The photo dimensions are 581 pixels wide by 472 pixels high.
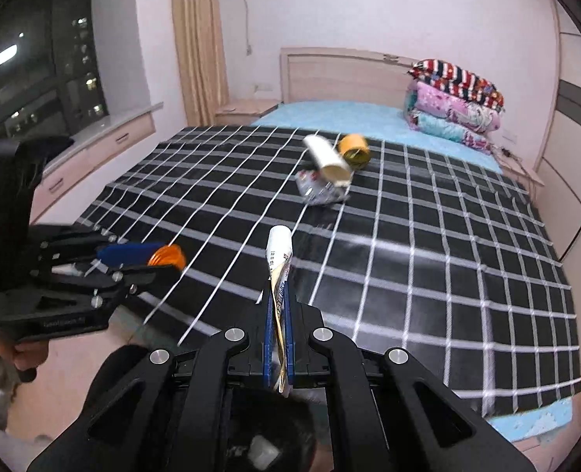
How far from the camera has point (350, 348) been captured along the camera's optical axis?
0.234 feet

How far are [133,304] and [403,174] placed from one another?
41.6 centimetres

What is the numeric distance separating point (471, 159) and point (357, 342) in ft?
4.377

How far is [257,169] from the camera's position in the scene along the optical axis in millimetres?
376

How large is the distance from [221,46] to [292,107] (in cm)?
87.1

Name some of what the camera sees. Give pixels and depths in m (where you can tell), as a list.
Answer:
- window (41, 74)
- flattened white tube (278, 250): 0.131 m

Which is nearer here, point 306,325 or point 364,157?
point 306,325

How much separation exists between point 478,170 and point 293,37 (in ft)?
5.847

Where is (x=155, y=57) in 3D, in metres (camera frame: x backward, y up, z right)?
(-1.087, 1.216, -0.907)

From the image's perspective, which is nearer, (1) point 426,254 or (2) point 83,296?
(2) point 83,296

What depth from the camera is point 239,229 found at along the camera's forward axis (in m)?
0.283

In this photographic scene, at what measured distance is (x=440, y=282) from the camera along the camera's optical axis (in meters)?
0.215

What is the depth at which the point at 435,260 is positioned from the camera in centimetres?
23.3

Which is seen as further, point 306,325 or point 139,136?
point 139,136

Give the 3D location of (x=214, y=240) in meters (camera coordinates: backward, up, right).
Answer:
(-0.272, -0.005, -0.089)

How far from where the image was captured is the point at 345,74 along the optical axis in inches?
59.00

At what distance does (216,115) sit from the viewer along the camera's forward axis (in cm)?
170.4

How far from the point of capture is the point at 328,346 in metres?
0.072
